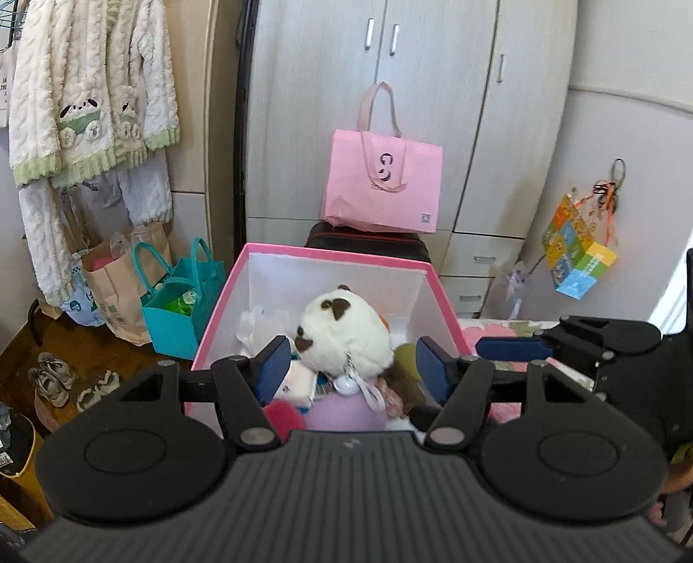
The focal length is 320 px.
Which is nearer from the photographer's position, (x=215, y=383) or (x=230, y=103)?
(x=215, y=383)

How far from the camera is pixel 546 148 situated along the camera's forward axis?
0.949 metres

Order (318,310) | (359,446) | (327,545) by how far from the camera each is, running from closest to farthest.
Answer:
(327,545)
(359,446)
(318,310)

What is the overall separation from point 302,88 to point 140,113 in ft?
1.561

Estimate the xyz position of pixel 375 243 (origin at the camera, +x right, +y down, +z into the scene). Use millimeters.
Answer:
(71, -69, 893)

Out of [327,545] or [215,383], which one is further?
[215,383]

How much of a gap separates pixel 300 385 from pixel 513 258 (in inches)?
46.05

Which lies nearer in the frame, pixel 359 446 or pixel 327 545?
pixel 327 545

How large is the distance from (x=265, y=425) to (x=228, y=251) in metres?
1.301

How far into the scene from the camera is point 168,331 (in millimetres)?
793

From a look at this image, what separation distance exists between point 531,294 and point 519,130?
608mm

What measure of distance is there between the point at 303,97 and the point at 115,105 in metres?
0.524

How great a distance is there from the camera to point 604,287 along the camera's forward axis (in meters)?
0.715

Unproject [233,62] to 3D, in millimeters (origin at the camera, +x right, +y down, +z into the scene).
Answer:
(-422, -749, 946)

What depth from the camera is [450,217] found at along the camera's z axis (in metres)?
1.066

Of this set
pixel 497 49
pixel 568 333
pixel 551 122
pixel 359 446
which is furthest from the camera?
pixel 551 122

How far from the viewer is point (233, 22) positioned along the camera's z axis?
2.754 ft

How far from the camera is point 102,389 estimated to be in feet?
2.624

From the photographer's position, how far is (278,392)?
0.862 feet

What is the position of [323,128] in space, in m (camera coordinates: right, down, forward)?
(-0.077, -0.400, 0.866)

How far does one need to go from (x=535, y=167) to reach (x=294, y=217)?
2.852 feet

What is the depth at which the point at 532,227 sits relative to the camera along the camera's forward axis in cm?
111.9

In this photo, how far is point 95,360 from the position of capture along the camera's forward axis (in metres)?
0.923
